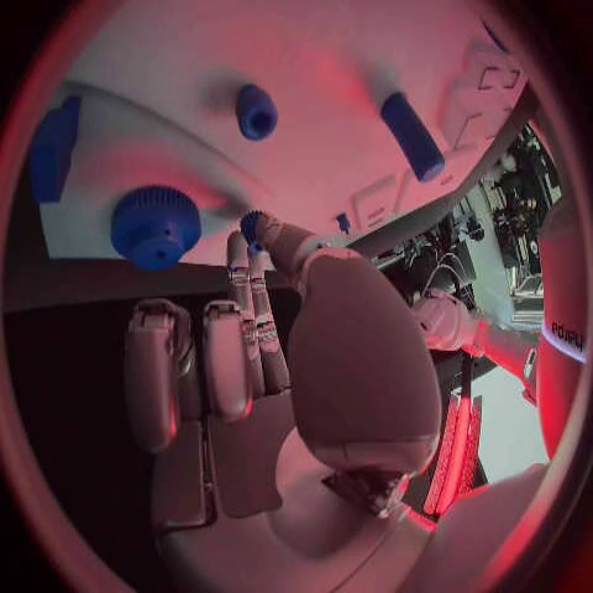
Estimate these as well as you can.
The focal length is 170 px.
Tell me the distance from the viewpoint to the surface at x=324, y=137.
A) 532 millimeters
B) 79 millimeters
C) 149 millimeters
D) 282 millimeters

B

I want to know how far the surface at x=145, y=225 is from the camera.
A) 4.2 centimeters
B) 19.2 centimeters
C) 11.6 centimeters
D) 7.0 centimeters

D

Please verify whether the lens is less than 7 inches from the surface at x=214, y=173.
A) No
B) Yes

B

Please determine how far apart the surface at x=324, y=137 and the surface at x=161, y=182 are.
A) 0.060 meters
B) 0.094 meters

B

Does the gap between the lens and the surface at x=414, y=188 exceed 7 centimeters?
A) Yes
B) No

A

